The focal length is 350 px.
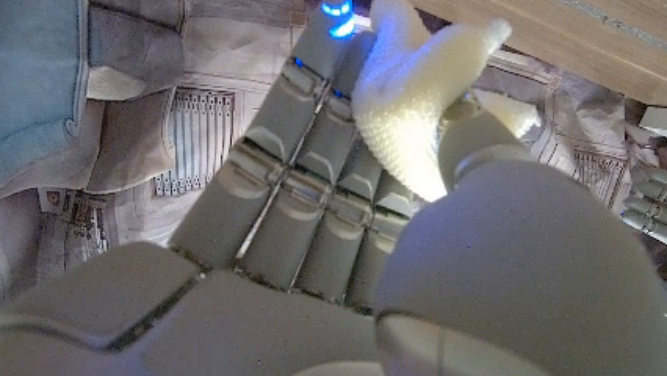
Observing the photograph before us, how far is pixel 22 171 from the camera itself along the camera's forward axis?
0.65m

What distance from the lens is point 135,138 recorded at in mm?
631

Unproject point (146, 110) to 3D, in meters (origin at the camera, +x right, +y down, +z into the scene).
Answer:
(-0.326, -0.122, 0.625)

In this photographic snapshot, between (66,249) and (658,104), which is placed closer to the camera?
(66,249)

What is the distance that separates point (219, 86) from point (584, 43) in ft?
1.98

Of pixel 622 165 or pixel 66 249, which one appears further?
pixel 622 165

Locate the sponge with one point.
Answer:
[418, 96]

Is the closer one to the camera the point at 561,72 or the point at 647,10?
the point at 647,10

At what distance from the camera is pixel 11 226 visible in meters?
0.67

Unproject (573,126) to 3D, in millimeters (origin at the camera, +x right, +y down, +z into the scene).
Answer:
(544, -127, 781)

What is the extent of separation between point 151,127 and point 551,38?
0.70 m

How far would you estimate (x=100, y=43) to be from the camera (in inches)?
24.61

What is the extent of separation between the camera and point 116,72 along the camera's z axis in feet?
2.10

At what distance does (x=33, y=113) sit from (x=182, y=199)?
266 millimetres

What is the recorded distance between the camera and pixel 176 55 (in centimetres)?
60.3

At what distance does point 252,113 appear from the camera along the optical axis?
640 millimetres

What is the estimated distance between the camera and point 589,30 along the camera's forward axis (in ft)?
1.67

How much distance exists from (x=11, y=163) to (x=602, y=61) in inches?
41.24
